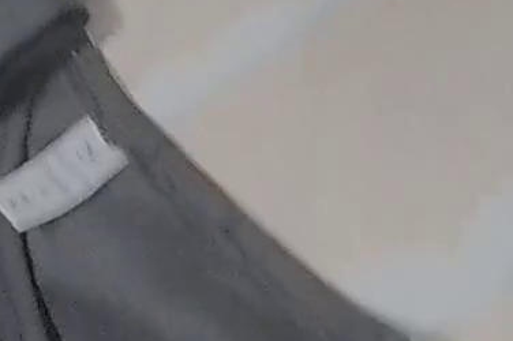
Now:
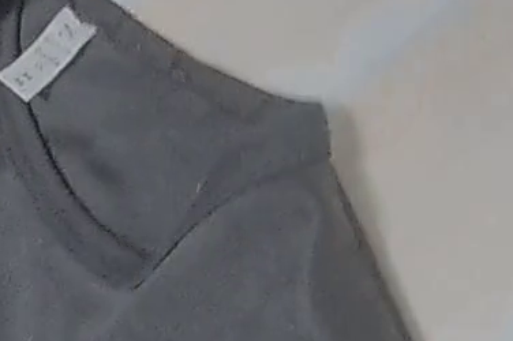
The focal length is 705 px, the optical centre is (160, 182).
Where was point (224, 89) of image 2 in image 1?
[295, 272]
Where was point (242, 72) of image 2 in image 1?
[320, 250]
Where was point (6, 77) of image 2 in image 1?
out of view
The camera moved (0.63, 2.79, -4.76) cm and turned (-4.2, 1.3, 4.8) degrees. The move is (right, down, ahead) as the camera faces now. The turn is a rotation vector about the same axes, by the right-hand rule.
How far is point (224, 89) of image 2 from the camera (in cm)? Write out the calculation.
Same point in image 1: (295, 272)
Lens distortion: small
With the camera's turn undone = (295, 272) rotated by (4.2, -1.3, -4.8) degrees = (283, 209)
Parallax in y = 209 - 89 = 120 px
Pixels from centre = 209 - 182 = 27 px
Depth = (focal length * move down - pixels from centre * move ahead) / parallax = (705 * 2.79 - 27 * (-4.76)) / 120 = (1966.95 - (-128.52)) / 120 = 2095.47 / 120 = 17.5 cm
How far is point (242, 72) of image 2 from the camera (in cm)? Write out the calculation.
Same point in image 1: (320, 250)
Lens distortion: small
With the camera's turn undone = (320, 250) rotated by (4.2, -1.3, -4.8) degrees = (306, 185)
Parallax in y = 185 - 72 = 113 px
Pixels from centre = 185 - 182 = 3 px
Depth = (focal length * move down - pixels from centre * move ahead) / parallax = (705 * 2.79 - 3 * (-4.76)) / 113 = (1966.95 - (-14.28)) / 113 = 1981.23 / 113 = 17.5 cm
